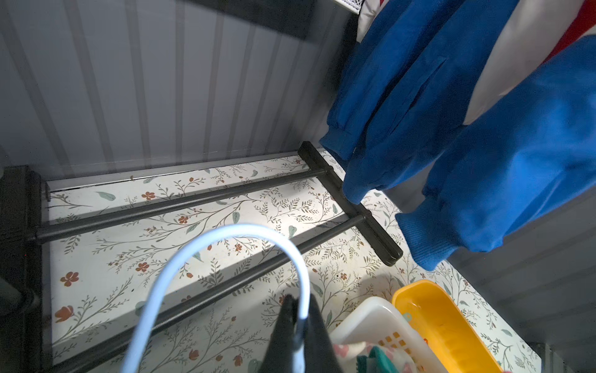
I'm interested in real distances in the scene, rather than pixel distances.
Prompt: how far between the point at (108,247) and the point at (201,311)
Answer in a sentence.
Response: The point at (108,247) and the point at (201,311) sit about 0.161 m from each other.

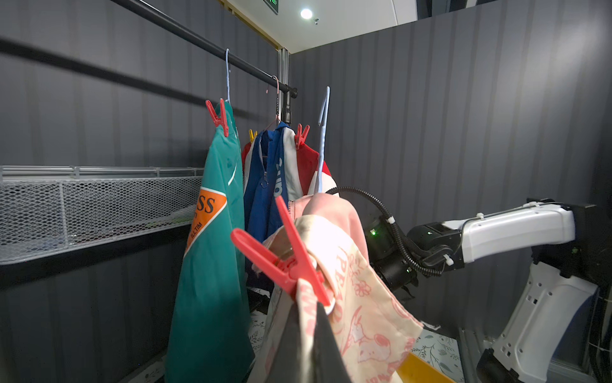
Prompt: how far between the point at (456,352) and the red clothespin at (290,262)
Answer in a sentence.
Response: The point at (456,352) and the red clothespin at (290,262) sit about 0.789 m from each other.

